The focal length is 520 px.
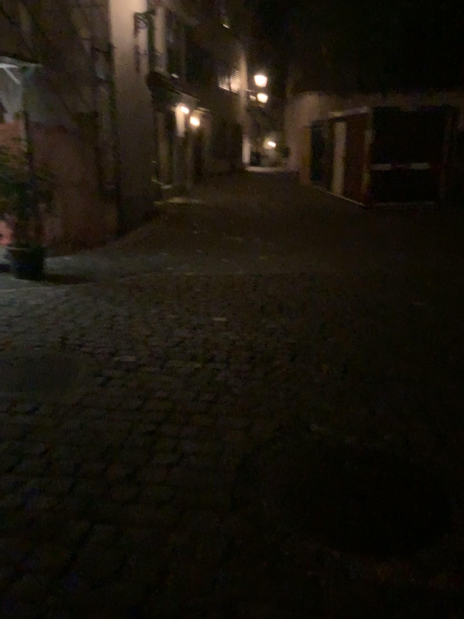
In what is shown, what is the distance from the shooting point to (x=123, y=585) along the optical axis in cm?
176

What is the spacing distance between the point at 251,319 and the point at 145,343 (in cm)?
118

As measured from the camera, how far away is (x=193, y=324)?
4742mm

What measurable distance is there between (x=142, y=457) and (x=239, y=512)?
2.05 ft

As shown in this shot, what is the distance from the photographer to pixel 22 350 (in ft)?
13.0

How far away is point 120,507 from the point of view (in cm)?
214

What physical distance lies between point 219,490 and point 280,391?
3.60ft

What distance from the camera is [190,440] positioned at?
2670 mm

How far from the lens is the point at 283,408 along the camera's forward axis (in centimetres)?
303

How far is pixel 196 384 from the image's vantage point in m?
3.35

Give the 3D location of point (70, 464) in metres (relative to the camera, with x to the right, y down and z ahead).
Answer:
(-0.77, 0.77, 2.46)

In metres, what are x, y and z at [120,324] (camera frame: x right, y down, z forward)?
(-1.01, 0.19, 4.73)

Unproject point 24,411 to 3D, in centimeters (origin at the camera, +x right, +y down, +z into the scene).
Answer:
(-120, 63, 299)

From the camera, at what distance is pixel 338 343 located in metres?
4.22

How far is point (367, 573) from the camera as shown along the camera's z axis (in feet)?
5.91
